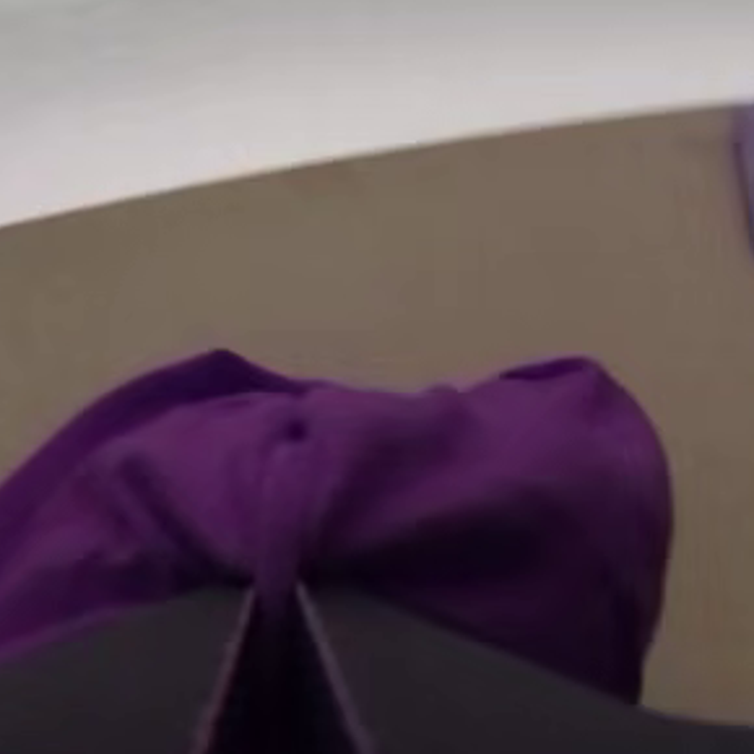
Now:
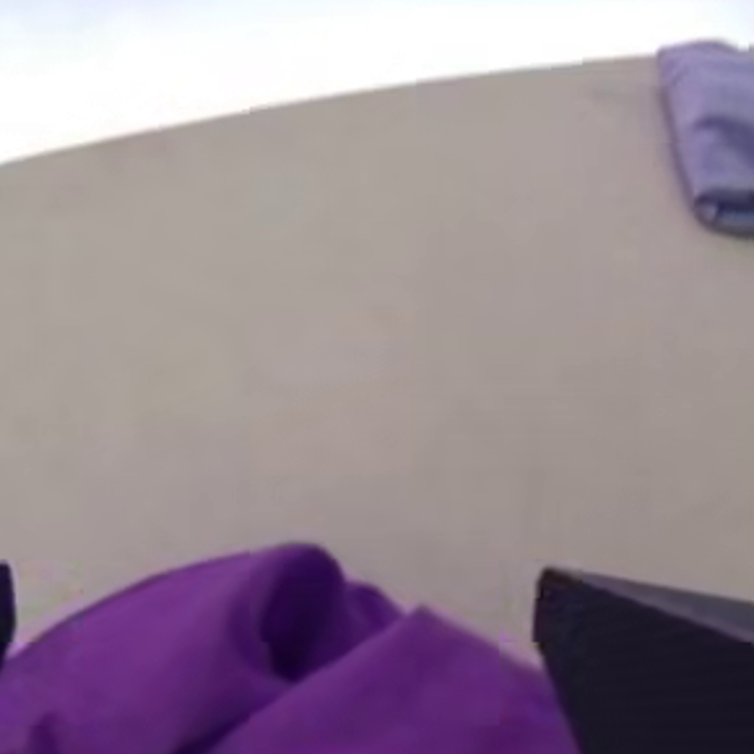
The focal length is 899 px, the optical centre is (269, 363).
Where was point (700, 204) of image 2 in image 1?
out of view
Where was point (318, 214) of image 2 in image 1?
[467, 243]
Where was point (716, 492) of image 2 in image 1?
out of view
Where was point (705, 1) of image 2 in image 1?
out of view
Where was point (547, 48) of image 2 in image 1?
[640, 92]
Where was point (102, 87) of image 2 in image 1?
[287, 119]
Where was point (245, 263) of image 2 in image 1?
[414, 282]
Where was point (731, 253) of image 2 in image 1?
out of view
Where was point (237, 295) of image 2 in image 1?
[410, 307]
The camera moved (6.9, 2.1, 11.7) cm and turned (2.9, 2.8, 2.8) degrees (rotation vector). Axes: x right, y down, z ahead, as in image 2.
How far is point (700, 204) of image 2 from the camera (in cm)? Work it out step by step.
In image 1: out of view, so can't triangulate
Depth ≈ 46.2 cm
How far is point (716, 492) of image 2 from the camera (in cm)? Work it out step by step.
In image 1: out of view, so can't triangulate
Depth ≈ 35.0 cm
